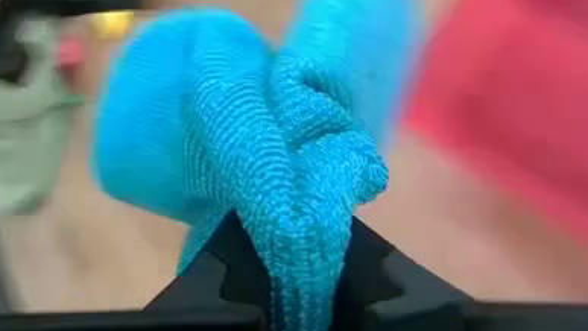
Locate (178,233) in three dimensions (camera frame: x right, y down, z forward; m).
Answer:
(-0.103, 0.059, 0.432)

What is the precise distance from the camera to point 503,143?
304 mm

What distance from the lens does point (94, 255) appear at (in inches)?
19.23

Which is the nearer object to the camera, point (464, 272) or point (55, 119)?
point (464, 272)

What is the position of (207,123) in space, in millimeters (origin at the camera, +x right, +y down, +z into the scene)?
(-18, -8, 97)

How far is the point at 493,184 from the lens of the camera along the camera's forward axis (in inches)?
12.01

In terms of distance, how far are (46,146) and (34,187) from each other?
5.1 cm

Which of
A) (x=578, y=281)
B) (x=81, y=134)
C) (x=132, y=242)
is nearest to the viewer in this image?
(x=578, y=281)

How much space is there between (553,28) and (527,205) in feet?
0.339

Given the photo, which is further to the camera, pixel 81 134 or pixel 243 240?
pixel 81 134

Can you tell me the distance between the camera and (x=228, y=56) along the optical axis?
0.353 feet

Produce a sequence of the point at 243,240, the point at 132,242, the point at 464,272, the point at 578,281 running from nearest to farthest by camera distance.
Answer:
1. the point at 243,240
2. the point at 578,281
3. the point at 464,272
4. the point at 132,242

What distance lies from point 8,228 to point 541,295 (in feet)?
1.876

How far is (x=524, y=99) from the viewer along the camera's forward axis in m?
0.300

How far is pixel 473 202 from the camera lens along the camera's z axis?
0.310 meters

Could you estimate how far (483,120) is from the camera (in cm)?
31.1

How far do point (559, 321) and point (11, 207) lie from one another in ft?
2.038

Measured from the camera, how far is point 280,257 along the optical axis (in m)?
0.075

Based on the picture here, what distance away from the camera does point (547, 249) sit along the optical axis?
0.288m

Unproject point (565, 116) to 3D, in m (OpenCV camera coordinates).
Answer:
(0.150, -0.028, 0.289)

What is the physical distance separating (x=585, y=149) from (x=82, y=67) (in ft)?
1.585

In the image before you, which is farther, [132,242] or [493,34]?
[132,242]
